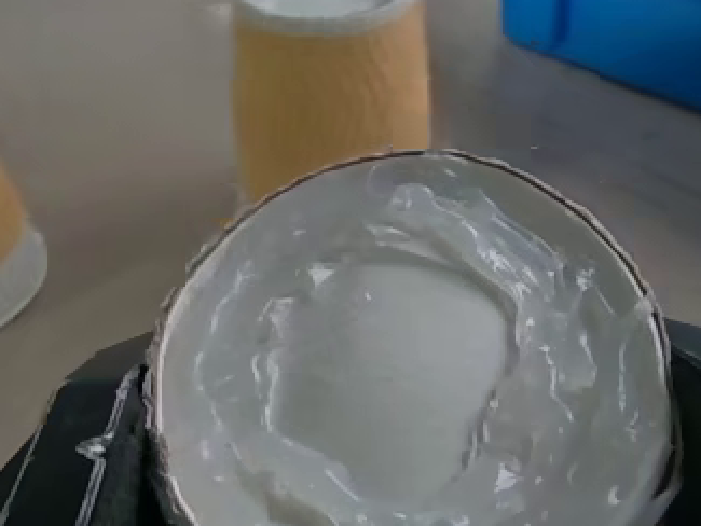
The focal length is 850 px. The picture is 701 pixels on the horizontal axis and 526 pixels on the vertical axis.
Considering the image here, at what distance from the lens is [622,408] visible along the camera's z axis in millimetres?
78

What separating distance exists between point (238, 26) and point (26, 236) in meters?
0.10

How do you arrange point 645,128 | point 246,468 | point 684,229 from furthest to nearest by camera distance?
1. point 645,128
2. point 684,229
3. point 246,468

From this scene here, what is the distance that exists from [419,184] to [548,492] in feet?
0.12

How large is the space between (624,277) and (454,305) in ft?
0.06

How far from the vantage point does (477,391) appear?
3.17 inches

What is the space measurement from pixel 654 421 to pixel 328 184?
42 millimetres

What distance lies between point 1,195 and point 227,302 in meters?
0.19

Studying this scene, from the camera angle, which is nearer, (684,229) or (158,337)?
(158,337)

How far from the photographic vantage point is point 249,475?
0.07 metres

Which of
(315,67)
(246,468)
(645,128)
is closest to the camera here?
(246,468)

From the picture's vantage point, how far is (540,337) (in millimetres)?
83

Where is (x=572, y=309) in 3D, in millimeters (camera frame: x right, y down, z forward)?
(22, 5, 85)

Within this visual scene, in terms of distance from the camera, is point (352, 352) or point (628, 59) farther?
point (628, 59)

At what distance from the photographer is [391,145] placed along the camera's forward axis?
0.25 m

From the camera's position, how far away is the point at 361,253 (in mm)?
91

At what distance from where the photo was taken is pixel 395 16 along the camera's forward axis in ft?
0.77

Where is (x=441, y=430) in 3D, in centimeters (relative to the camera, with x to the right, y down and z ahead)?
(0.8, 1.5, 7.8)

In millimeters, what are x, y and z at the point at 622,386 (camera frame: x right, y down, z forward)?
(24, 11, 79)

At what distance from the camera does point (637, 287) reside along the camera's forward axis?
8.5 cm

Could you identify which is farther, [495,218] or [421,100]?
[421,100]

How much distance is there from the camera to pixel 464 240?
0.09 m
